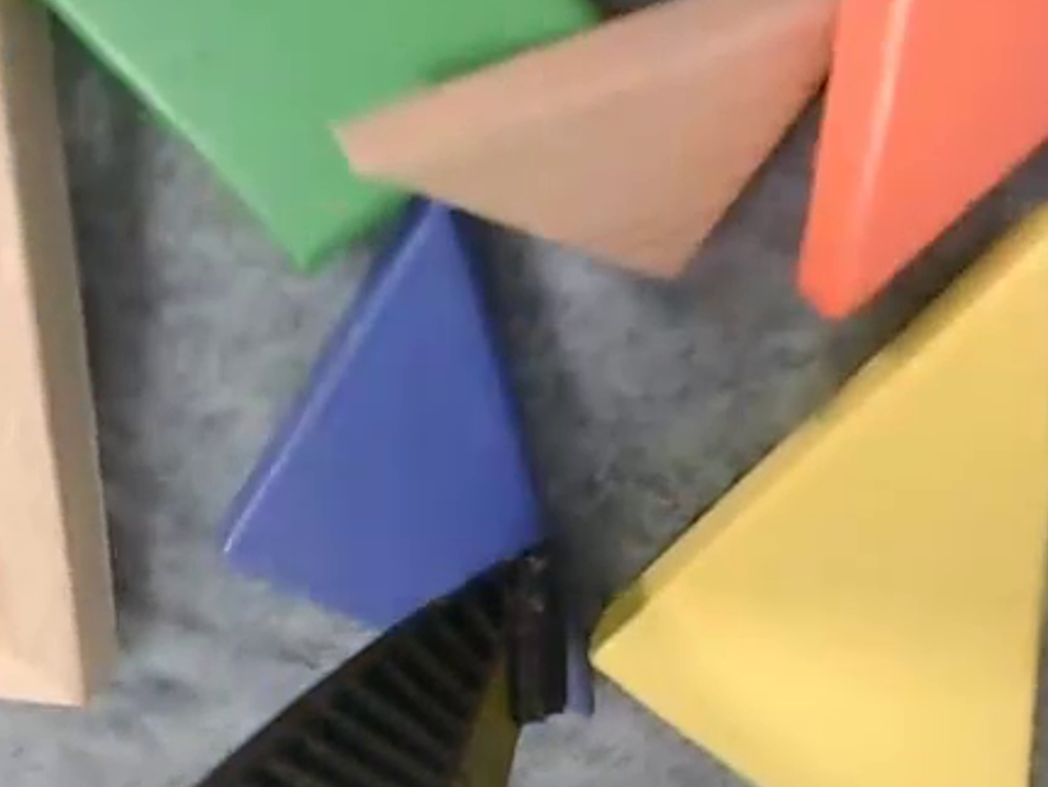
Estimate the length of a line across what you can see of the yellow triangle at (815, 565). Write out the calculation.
True span ~ 4.1 cm
Edges: (665, 552), (1046, 586)
Span in the image = sqrt((1046 - 665)**2 + (586 - 552)**2) = 383 px
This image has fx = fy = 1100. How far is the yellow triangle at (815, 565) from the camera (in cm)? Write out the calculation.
Depth = focal length * true span / span in the image = 1100 * 4.1 / 383 = 11.8 cm
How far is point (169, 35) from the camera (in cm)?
9.6
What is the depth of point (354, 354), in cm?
10.9
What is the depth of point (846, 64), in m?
0.09
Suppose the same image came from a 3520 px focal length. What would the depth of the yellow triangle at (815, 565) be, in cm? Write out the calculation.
Depth = focal length * true span / span in the image = 3520 * 4.1 / 383 = 37.7 cm
